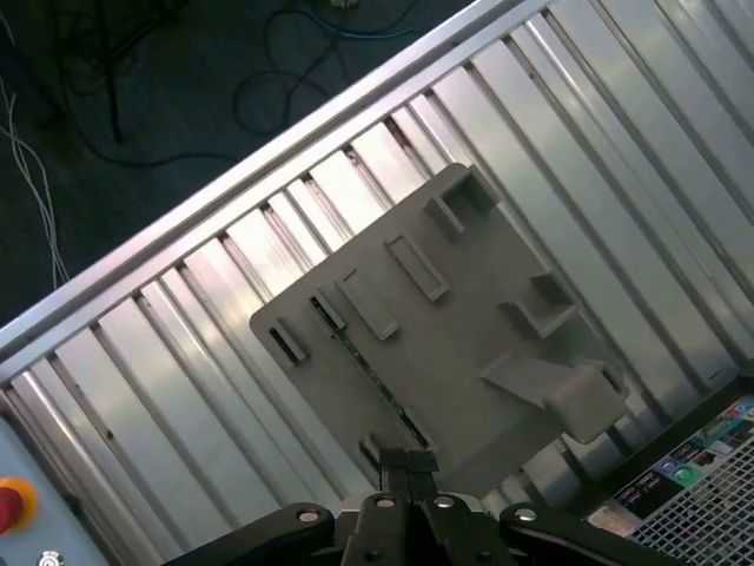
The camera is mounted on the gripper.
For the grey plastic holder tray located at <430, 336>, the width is one hundred ninety-eight millimetres.
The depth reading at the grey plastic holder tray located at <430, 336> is three hundred fifty-four millimetres.
